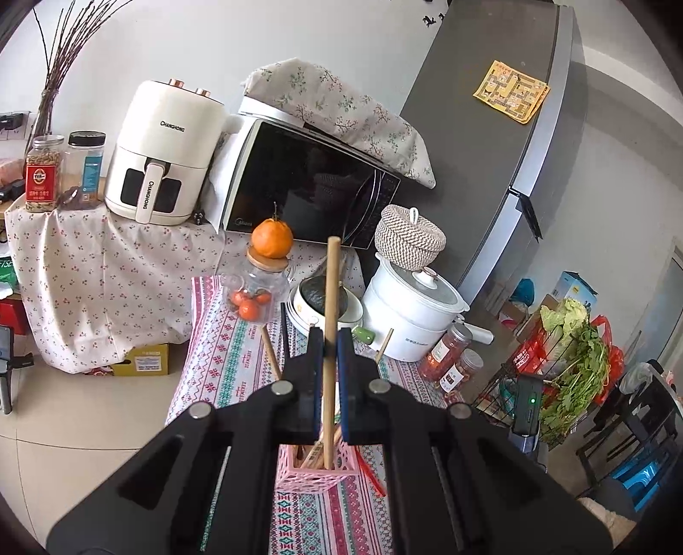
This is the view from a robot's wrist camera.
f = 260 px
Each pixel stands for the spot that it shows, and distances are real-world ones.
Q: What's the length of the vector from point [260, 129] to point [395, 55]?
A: 0.759 m
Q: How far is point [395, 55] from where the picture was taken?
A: 0.739 m
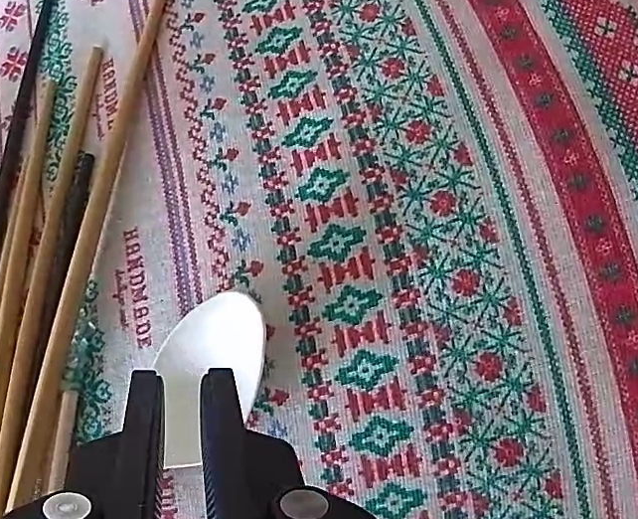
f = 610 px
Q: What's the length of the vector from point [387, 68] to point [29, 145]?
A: 0.142 m
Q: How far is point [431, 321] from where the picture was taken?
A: 0.155 m
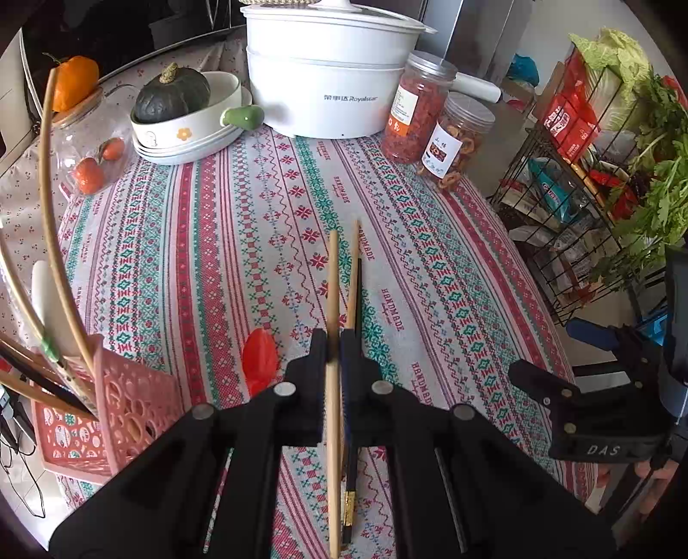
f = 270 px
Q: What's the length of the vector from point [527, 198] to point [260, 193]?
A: 0.443 m
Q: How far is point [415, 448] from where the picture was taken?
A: 0.054 m
